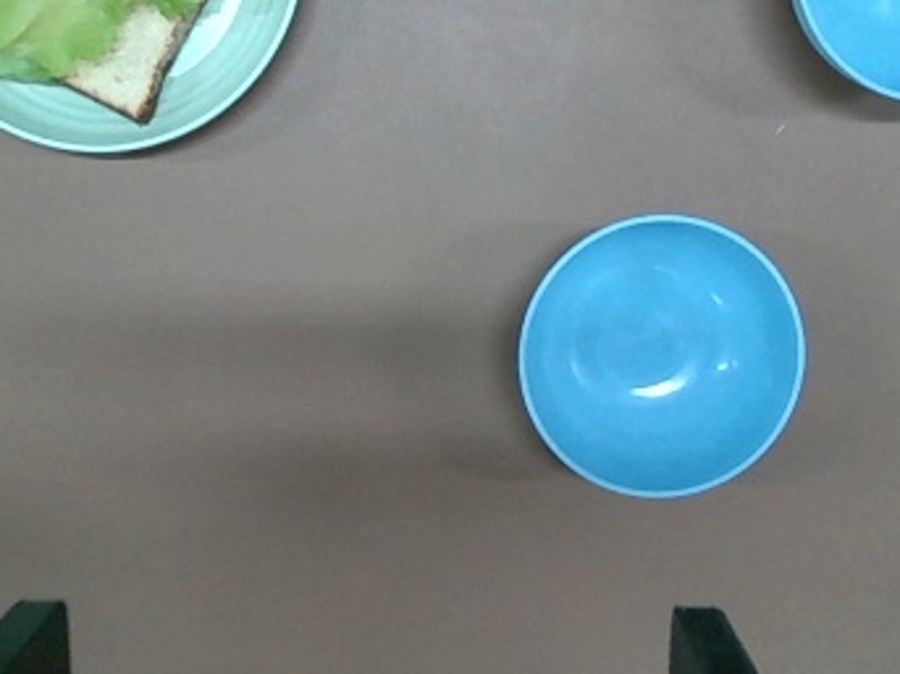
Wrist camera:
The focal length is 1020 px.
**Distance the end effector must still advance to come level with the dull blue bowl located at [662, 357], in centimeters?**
The dull blue bowl located at [662, 357] is 35.3 centimeters ahead.

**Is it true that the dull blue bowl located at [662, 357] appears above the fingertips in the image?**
Yes.

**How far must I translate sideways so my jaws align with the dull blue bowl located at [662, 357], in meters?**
0.123 meters to the right.

